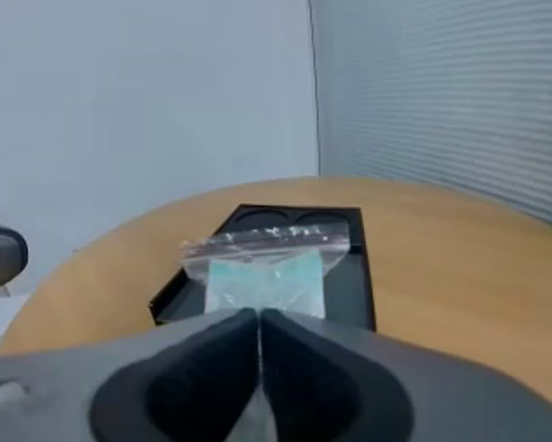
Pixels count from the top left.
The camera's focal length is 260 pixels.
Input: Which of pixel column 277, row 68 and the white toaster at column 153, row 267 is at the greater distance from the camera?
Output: I don't see a white toaster.
Input: What's the depth to pixel column 228, row 101 (m)?
Output: 1.239 meters
Input: Which is at a greater distance from the camera, pixel column 114, row 322 or pixel column 23, row 180?
Output: pixel column 23, row 180
Input: At which pixel can you see a black container, and how far away, in m?
Output: column 350, row 272, 0.291 meters
